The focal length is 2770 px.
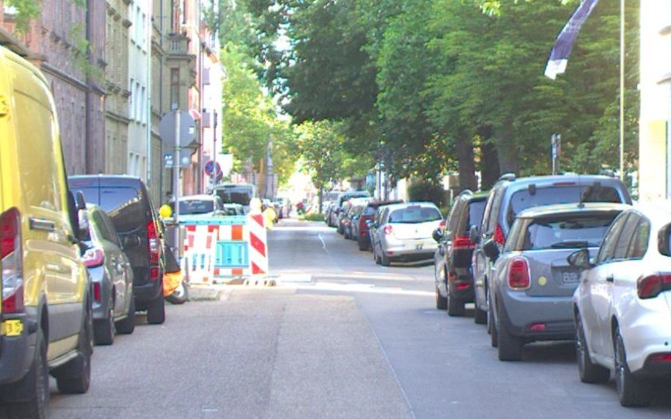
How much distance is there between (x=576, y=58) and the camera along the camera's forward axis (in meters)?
63.7

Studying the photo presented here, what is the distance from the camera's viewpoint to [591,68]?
7269 cm

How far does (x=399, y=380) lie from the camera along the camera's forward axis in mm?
22926

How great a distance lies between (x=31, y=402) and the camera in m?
17.2

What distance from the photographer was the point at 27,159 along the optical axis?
16669mm

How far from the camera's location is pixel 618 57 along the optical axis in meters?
71.7

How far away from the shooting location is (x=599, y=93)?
71.9m

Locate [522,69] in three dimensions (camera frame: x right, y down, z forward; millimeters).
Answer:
(4881, -3659, 72416)

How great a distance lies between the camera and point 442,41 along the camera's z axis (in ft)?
262

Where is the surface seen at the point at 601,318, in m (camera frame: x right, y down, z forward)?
(2.25, 0.92, 23.38)

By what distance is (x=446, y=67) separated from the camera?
260 ft

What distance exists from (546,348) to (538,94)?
47.4 meters

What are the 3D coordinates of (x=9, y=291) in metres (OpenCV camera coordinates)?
(-1.95, 0.49, 16.58)
